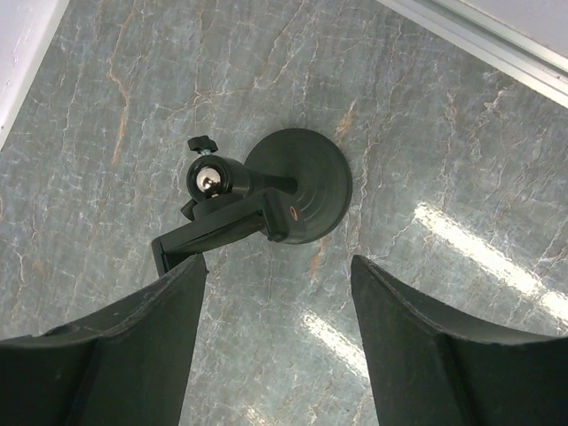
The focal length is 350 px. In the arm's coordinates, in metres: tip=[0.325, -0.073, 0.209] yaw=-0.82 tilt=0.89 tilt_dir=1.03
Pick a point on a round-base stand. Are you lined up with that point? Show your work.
Round-base stand: pixel (302, 182)
Going straight down, the gripper lands at: (344, 230)
Gap right in the picture ≈ -0.037 m
Gap up in the picture ≈ 0.045 m
Picture right, in the arm's axes = (cos(yaw), sin(yaw)) = (cos(-0.82), sin(-0.82)) = (0.682, -0.731)
Picture up, in the arm's axes = (-sin(yaw), cos(yaw)) = (0.731, 0.682)
Move = gap right · picture right + gap up · picture up = -0.037 · (0.682, -0.731) + 0.045 · (0.731, 0.682) = (0.008, 0.058) m
Goal = tip + move = (0.325, -0.073) + (0.008, 0.058) = (0.333, -0.015) m
Length of the move = √(0.008² + 0.058²) = 0.059 m
Lined up (within 0.02 m)? 0.059 ≥ 0.02, so no
